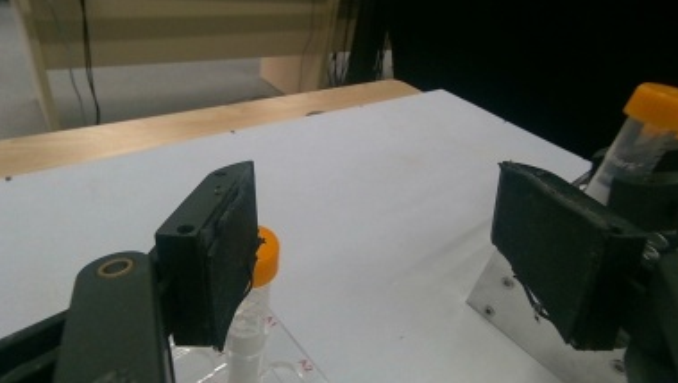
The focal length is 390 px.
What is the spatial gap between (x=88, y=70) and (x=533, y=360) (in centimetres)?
152.4

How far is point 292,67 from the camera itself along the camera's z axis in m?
2.007

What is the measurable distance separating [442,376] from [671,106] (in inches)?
7.07

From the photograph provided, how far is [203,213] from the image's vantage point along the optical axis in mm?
75

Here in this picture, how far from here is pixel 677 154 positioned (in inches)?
6.28

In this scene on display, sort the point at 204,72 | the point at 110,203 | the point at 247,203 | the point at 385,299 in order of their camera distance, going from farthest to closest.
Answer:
the point at 204,72 > the point at 110,203 > the point at 385,299 > the point at 247,203

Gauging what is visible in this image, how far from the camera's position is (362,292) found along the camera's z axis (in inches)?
10.78

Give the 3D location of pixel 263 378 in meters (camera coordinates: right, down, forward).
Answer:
(-0.027, 0.068, 0.142)

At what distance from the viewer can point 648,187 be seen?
14.3 cm

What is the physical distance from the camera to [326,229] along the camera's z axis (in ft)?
1.053

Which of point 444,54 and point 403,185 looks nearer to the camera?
point 403,185

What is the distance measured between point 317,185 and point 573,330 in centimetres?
30.3

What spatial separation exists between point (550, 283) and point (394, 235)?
246mm

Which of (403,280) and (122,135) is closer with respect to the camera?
(403,280)

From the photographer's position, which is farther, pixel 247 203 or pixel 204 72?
pixel 204 72

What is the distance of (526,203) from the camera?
0.094 meters

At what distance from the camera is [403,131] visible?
504 millimetres

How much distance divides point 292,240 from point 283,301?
5.8 cm

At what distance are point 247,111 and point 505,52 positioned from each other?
3.068 ft

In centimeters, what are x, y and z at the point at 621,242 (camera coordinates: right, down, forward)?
(5.0, 0.9, 6.9)

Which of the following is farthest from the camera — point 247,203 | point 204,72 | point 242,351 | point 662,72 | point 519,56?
point 204,72

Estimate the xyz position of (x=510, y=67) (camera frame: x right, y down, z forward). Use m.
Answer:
(0.510, -0.369, 1.143)

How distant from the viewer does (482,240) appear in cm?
34.7
